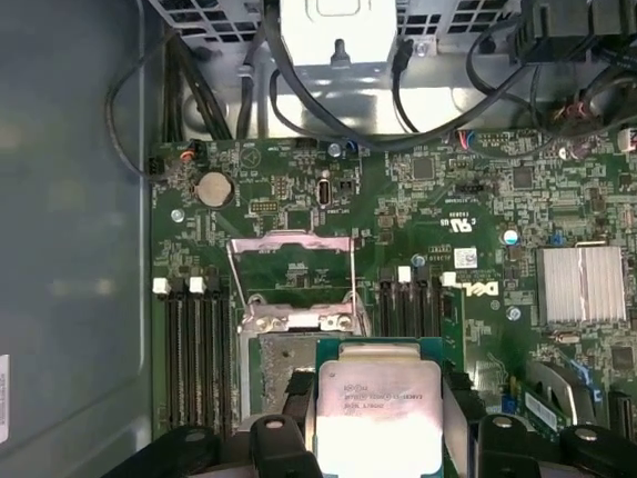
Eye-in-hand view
Question: The heatsink at (580, 279) — how wide is it in reality? Answer in inches. Just the number.
Answer: 1.8

